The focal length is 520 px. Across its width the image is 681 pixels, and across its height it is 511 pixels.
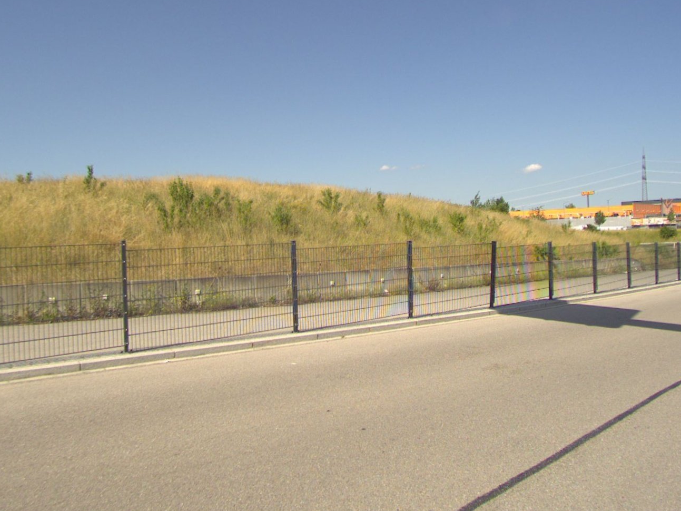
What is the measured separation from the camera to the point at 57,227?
15.5 metres

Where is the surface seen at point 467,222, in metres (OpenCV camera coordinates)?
(7.86, -2.00, 33.09)

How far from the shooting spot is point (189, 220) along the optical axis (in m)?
19.2

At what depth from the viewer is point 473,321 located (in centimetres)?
963

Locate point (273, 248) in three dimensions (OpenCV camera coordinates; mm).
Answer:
(-2548, -266, 19578)

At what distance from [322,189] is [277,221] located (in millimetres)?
11604

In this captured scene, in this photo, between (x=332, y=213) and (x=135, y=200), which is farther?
(x=332, y=213)

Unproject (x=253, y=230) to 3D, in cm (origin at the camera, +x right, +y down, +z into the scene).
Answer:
(-352, -96, 2068)

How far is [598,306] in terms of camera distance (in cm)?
1192

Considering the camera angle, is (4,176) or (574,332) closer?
(574,332)

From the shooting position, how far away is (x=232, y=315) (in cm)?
1056

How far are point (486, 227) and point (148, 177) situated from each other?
1841cm

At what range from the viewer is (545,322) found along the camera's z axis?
9570 millimetres

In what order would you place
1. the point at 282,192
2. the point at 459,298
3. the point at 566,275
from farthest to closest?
the point at 282,192 > the point at 566,275 > the point at 459,298

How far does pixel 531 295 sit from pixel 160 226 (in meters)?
12.0

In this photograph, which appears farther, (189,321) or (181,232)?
(181,232)

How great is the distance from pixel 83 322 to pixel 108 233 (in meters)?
6.18

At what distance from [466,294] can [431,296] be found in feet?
4.55

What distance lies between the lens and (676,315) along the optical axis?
10.8m

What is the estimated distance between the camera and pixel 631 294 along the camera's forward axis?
14601 mm

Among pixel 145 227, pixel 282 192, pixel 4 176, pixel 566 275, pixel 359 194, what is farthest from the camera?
pixel 359 194

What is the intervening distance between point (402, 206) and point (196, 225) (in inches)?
599

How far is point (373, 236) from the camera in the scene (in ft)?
78.1
